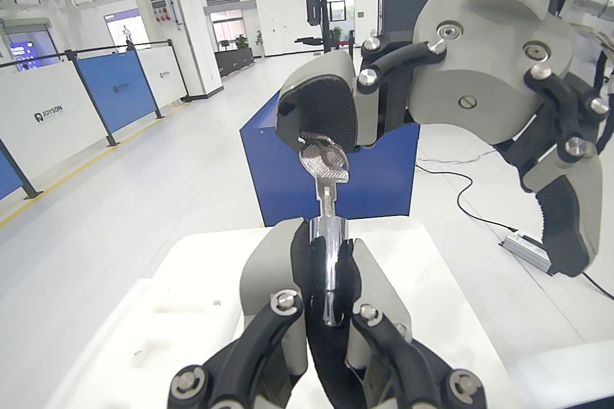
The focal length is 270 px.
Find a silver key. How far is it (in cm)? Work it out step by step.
Position in the image: (326, 161)
Edge pixels: (315, 180), (348, 168)
Size in pixels = √((348 - 315)² + (180 - 168)²) = 35 px
True size ≈ 1.9 cm
Distance from the camera = focal length · true size / size in pixels = 270 · 1.9 / 35 = 14.7 cm
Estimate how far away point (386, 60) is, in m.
0.119
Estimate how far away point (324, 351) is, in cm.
10.8
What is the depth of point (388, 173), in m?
0.654
